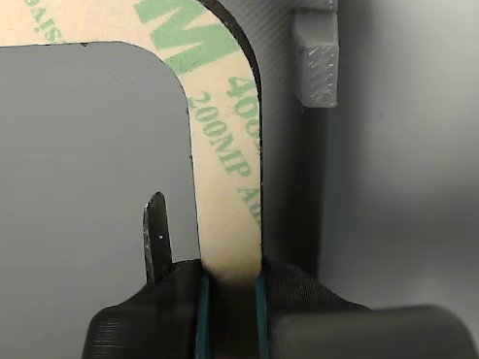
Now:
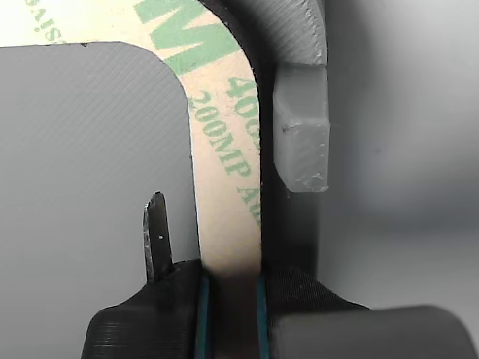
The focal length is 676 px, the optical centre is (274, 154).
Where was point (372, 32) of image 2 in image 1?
[376, 5]
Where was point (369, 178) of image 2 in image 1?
[372, 141]
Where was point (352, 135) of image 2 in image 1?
[357, 99]
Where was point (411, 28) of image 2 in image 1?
[411, 2]
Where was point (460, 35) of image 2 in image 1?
[454, 10]
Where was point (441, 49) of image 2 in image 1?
[438, 23]
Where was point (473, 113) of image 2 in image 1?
[467, 82]
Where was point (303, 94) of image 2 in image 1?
[317, 28]
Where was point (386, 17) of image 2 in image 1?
out of view
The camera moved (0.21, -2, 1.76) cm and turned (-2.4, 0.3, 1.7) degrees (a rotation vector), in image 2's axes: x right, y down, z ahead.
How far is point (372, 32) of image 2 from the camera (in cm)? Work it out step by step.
In image 1: (376, 5)
Lens distortion: too large to triangulate
Depth by eye: about 16.3 cm
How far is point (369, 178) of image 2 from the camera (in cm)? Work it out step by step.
In image 1: (372, 141)
Lens distortion: small
With the camera's turn undone = (372, 141) rotated by (2.4, -0.3, -1.7) degrees = (368, 110)
Disparity in y = 110 - 178 = -68 px
Pixels from centre = 110 - 154 = -44 px
Depth = (focal length * move down - pixels from centre * move ahead) / disparity = (676 * (-2) - (-44) * 1.76) / (-68) = (-1352 - (-77.44)) / (-68) = -1274.56 / (-68) = 18.7 cm
